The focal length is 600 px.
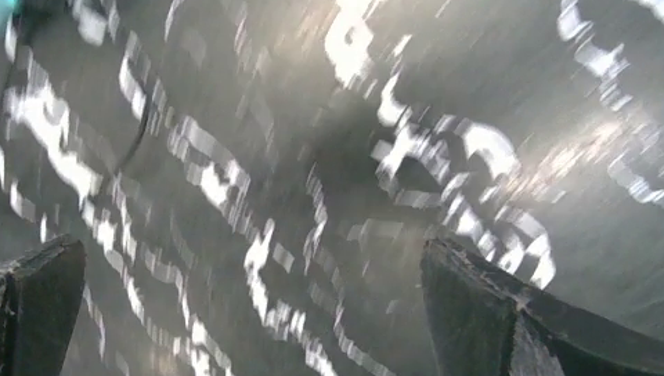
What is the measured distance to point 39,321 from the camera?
11.6 centimetres

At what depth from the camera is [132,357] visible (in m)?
0.316

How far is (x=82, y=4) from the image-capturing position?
0.275 meters

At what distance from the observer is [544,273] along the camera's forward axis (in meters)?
0.275

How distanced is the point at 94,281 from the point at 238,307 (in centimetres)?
8.0

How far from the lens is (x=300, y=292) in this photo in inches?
11.57

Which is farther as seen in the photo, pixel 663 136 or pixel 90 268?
pixel 90 268

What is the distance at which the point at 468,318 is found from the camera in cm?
11.8

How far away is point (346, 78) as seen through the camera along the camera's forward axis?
267 mm

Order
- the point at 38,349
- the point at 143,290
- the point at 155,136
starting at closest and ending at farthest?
the point at 38,349 < the point at 155,136 < the point at 143,290

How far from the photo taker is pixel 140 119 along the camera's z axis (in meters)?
0.284

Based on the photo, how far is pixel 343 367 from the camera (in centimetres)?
30.0

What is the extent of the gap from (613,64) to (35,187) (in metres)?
0.278

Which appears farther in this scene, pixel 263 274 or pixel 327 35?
pixel 263 274

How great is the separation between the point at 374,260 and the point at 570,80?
0.115m

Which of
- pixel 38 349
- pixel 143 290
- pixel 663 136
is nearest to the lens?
pixel 38 349

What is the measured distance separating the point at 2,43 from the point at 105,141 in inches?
2.84

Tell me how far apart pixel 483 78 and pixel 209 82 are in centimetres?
12.2

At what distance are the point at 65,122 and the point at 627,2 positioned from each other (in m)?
0.257

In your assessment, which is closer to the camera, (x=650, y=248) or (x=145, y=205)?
(x=650, y=248)

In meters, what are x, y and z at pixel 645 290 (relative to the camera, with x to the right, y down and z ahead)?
(0.135, 0.045, 0.271)

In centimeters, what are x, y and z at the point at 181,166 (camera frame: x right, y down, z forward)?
(-7.3, -1.0, 28.7)

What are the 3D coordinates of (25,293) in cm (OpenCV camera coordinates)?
(-5.8, 2.0, 10.9)
